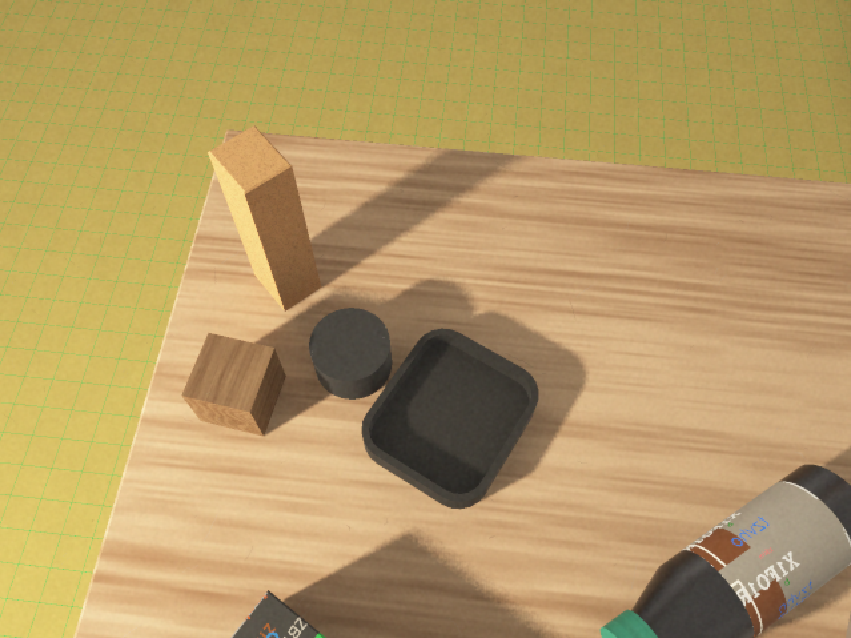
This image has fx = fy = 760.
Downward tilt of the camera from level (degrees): 62 degrees
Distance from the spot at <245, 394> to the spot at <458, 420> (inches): 4.0 inches
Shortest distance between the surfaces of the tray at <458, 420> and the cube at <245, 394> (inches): 1.9 inches
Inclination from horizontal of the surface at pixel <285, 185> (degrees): 90 degrees
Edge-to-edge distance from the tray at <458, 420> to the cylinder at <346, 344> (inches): 0.2 inches
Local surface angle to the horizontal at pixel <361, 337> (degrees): 0 degrees
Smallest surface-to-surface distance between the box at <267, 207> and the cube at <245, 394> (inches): 1.4 inches
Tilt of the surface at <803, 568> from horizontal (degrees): 29 degrees
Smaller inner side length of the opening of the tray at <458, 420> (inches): 2.3 inches
